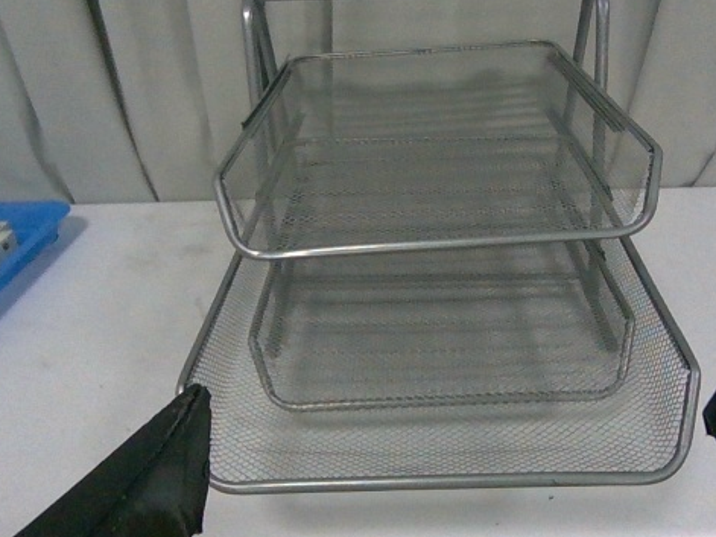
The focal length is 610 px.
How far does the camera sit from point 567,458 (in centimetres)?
29.7

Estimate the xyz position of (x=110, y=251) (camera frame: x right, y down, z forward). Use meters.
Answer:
(-0.271, -0.019, 0.678)

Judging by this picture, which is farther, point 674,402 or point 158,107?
point 158,107

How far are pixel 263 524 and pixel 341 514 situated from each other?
48mm

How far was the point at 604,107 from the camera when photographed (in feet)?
1.353

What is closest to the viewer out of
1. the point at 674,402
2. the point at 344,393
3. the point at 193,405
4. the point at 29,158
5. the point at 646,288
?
the point at 193,405

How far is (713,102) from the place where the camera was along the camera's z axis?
65.2 cm

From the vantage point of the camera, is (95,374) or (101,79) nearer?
(95,374)

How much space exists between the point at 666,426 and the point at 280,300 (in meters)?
0.367

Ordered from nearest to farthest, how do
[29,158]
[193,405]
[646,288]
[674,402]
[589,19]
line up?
[193,405] → [674,402] → [646,288] → [589,19] → [29,158]

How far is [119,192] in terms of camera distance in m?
0.748

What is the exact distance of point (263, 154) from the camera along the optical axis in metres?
0.463

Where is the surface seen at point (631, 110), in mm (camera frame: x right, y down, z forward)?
(310, -179, 662)

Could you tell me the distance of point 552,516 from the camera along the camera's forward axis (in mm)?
372

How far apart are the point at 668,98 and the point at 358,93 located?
347 mm

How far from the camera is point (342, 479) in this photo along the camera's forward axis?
0.297 m

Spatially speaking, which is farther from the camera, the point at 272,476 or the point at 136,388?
the point at 136,388

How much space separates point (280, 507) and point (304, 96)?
41.8cm

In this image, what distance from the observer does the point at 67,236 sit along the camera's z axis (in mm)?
715

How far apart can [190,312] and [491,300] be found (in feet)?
0.918

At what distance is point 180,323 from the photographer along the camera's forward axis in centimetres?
56.1

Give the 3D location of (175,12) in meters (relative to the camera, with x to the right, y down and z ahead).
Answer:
(-0.184, -0.259, 0.613)
